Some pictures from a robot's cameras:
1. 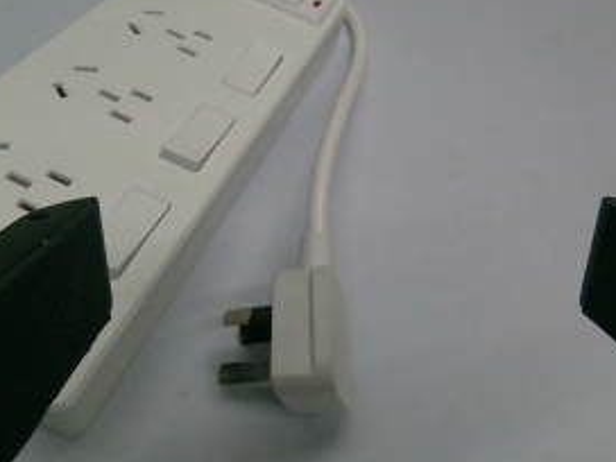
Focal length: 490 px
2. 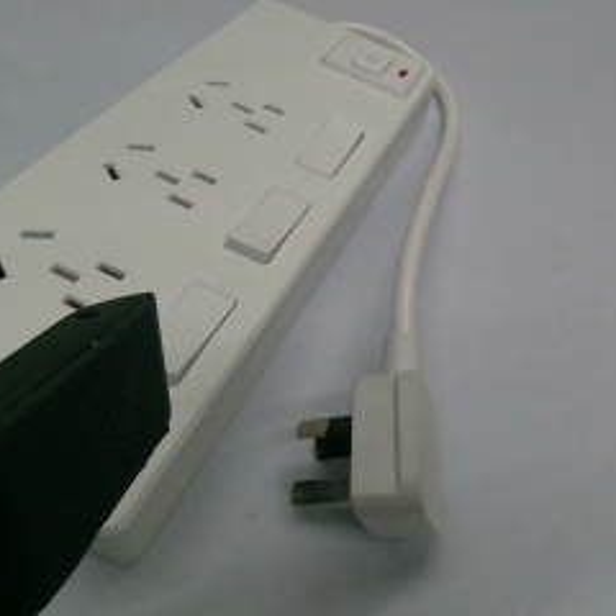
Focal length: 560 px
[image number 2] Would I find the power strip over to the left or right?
Left.
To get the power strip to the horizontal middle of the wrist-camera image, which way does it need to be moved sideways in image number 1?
Right.
